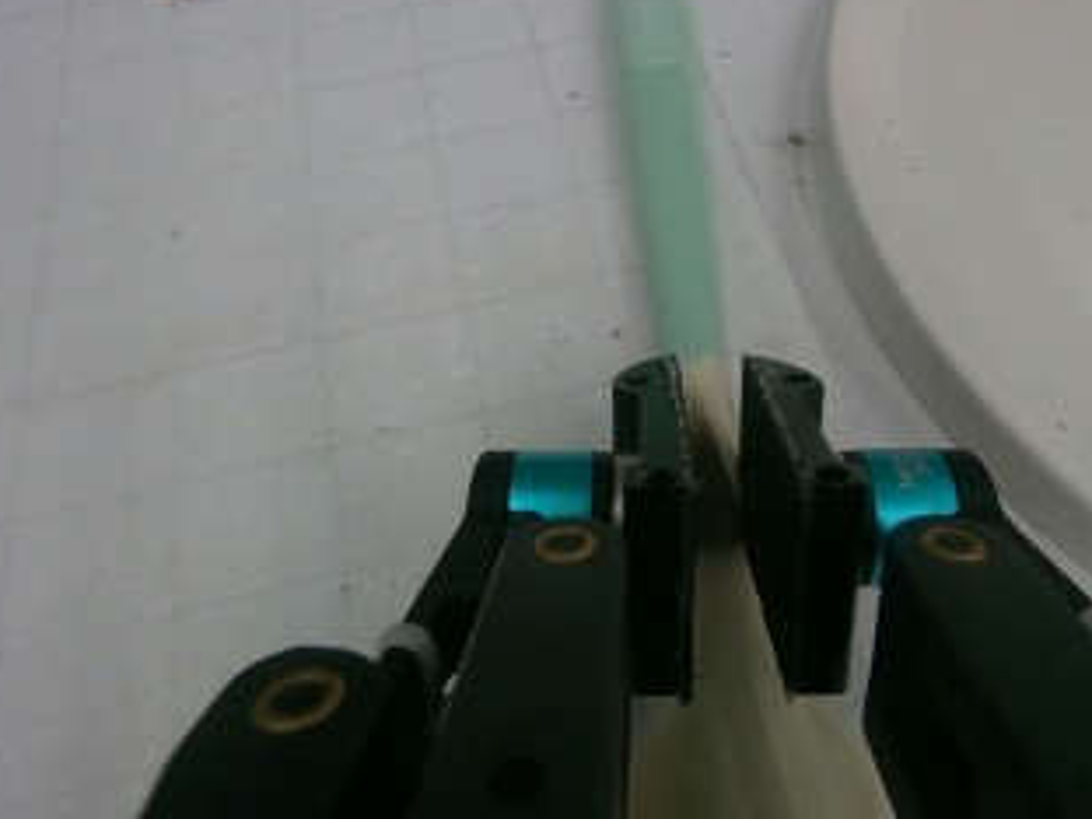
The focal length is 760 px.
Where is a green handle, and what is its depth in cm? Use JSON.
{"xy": [673, 204], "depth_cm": 13.6}
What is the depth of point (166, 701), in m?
0.10
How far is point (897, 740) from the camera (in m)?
0.07
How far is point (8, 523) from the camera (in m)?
0.11
